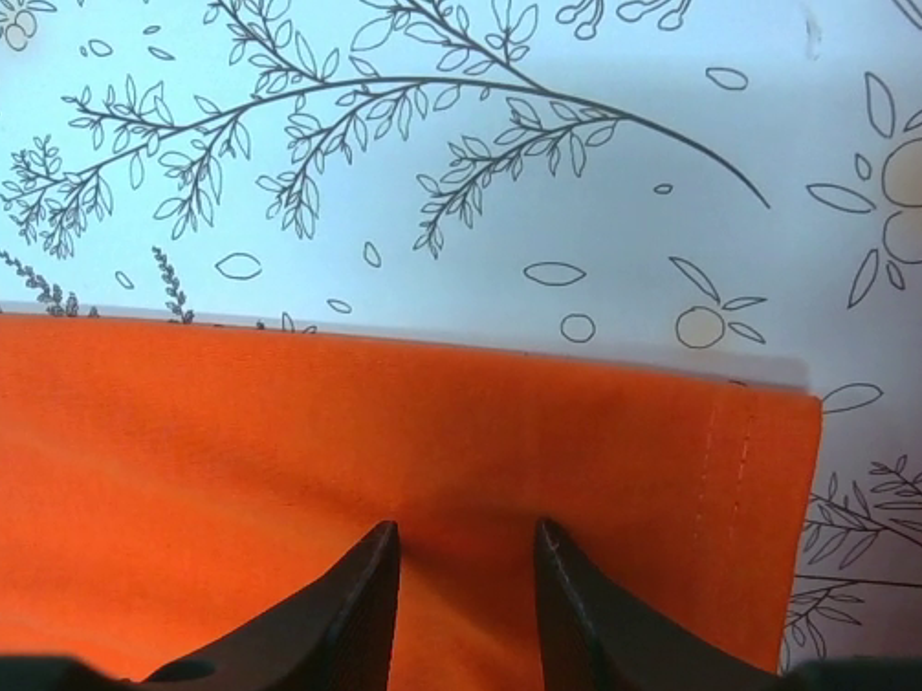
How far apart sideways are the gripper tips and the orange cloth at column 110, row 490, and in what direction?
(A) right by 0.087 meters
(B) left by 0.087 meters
(B) left by 0.087 meters
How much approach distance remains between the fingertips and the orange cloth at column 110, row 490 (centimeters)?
2.2 centimeters
